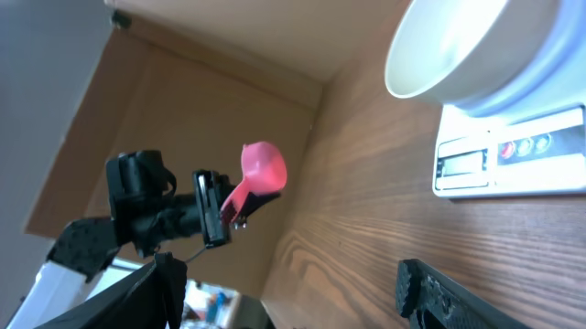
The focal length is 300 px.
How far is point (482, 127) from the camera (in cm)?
28.8
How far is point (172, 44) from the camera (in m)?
0.997
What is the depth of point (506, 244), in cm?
25.0
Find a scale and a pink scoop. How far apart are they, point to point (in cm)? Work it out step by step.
Scale: pixel (511, 143), depth ≈ 25.5 cm
Pink scoop: pixel (263, 182), depth ≈ 36.3 cm
Gap in the image plane ≈ 22.8 cm
Depth gap = 36.3 - 25.5 = 10.8 cm
Distance = √(gap in the image plane² + depth gap²) = √(22.8² + 10.8²) = 25.2 cm
